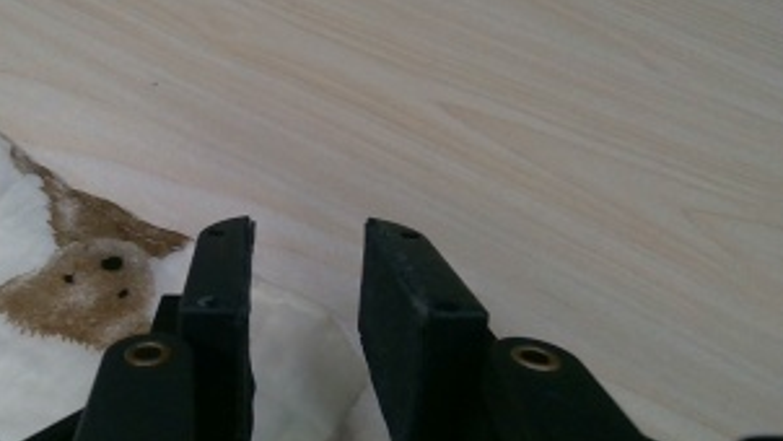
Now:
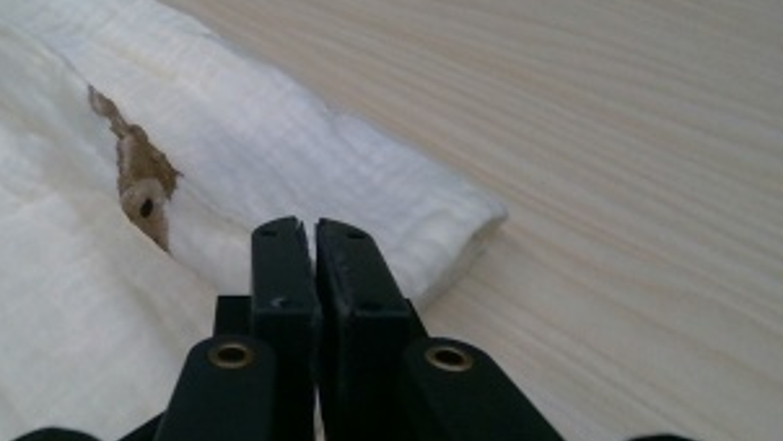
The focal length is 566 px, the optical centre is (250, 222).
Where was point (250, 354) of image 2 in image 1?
on the gripper
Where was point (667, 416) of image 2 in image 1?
out of view
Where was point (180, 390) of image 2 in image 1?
on the gripper
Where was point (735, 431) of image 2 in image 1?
out of view
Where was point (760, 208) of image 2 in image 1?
out of view
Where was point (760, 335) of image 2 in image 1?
out of view
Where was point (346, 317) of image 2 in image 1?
on the gripper
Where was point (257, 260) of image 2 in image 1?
on the gripper
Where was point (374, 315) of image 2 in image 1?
on the gripper
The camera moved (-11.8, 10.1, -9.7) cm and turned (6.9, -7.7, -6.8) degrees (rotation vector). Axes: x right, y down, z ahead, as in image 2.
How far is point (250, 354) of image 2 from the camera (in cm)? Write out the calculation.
Match in image 1: it moves with the camera, so can't triangulate
Depth ≈ 7.2 cm
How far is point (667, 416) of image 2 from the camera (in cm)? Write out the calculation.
Match in image 1: out of view, so can't triangulate
Depth ≈ 15.3 cm
